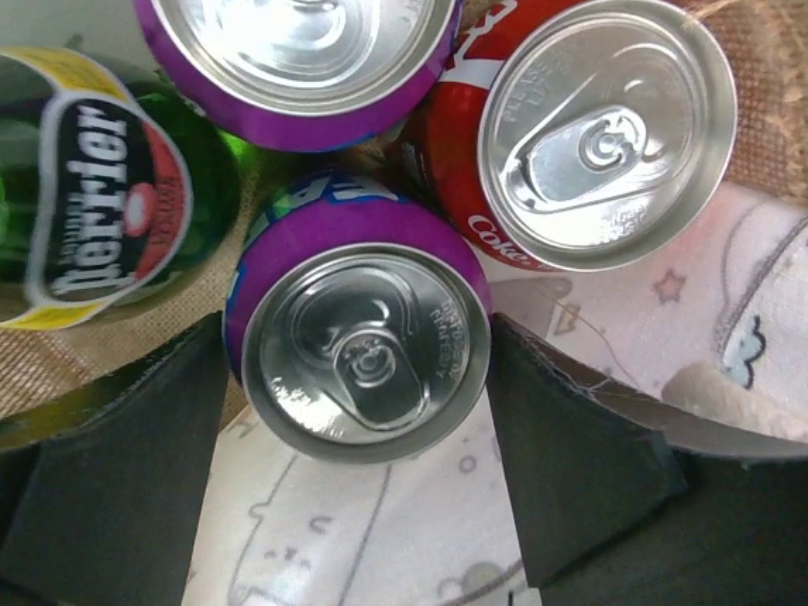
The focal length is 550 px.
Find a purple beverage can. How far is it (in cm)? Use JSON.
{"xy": [306, 35], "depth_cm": 9.5}
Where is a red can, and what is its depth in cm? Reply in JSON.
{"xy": [435, 148], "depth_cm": 11.6}
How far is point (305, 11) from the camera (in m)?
0.094
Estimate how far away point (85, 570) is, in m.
0.074
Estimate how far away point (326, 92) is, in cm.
9.8
